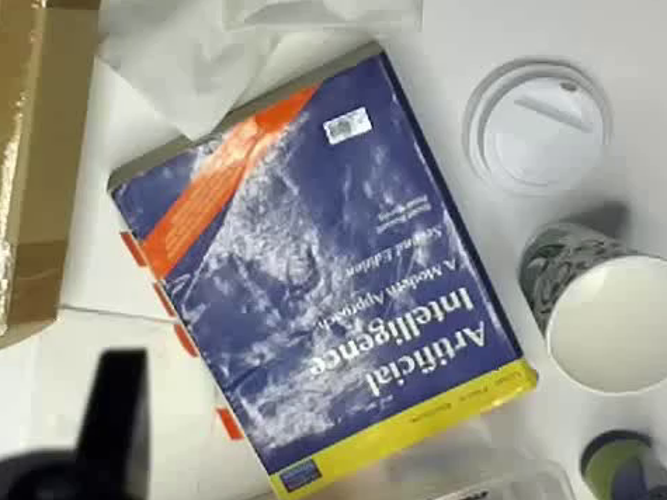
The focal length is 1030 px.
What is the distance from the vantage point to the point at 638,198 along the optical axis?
2.251ft

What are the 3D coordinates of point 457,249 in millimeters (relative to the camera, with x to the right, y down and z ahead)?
(74, 0, 643)

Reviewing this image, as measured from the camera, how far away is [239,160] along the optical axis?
610mm

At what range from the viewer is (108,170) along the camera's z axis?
64.1cm

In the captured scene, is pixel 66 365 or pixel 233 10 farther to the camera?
pixel 66 365

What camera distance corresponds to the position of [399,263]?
641 mm

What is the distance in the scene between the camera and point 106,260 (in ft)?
2.175

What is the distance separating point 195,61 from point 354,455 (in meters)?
0.271

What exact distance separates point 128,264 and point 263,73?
0.153 meters

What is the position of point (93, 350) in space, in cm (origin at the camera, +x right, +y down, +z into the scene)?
(-16.3, 6.8, 68.2)

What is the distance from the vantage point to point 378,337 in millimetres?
652

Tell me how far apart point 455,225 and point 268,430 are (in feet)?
0.576

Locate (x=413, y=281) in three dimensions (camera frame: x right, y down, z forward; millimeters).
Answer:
(48, 20, 646)

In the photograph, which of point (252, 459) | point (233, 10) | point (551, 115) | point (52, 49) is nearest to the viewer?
point (52, 49)

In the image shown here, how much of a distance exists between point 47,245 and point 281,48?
0.186m

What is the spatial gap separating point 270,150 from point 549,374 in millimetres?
257

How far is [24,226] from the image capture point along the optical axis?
0.594 metres

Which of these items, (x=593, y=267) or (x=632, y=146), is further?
(x=632, y=146)

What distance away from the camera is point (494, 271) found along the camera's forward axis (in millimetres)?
690

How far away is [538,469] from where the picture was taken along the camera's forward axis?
732 millimetres

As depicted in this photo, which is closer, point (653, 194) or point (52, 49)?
point (52, 49)

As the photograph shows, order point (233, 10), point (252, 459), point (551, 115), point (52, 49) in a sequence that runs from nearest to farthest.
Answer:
point (52, 49) → point (233, 10) → point (551, 115) → point (252, 459)

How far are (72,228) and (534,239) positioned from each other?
298mm
